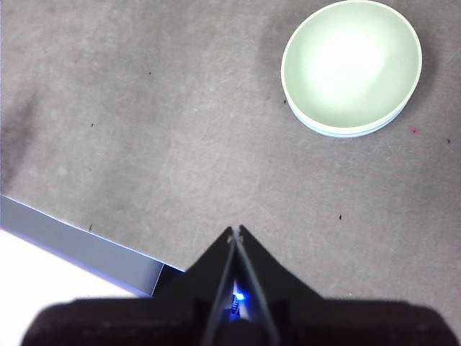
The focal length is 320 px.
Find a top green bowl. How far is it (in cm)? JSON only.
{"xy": [351, 65], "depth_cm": 40.8}
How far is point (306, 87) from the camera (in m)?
0.401
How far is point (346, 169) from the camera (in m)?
0.394
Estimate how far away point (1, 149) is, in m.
0.549
